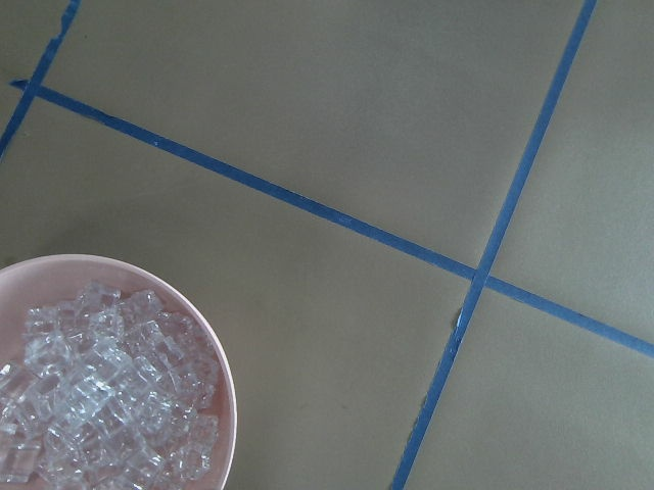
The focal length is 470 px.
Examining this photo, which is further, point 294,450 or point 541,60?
point 541,60

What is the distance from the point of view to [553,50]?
0.407m

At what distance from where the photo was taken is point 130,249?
383 mm

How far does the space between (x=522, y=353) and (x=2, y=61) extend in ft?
1.620

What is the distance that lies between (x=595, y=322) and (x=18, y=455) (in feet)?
1.470

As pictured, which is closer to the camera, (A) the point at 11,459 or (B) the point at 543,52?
(A) the point at 11,459

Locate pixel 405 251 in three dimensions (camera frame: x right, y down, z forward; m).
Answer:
(0.063, 0.007, 0.389)

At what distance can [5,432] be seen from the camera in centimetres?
32.8

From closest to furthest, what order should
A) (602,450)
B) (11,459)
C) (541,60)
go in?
1. (11,459)
2. (602,450)
3. (541,60)

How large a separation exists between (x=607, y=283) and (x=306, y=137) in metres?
0.278

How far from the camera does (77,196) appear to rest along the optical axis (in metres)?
0.385

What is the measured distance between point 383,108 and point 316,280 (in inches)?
6.10

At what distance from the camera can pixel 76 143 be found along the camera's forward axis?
389mm

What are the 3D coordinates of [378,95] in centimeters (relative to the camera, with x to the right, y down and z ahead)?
(4.2, -12.5, 39.9)

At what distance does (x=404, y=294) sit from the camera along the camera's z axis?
1.266 ft

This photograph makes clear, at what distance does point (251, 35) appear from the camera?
0.400 metres

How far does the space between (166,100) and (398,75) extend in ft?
0.643

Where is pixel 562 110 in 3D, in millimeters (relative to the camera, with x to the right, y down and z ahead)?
(200, -113, 403)

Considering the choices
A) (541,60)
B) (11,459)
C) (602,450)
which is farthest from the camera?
(541,60)

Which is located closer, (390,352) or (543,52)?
(390,352)

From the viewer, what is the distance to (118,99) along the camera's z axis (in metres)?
0.392

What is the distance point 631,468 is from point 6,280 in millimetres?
481

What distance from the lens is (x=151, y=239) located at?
1.260 ft
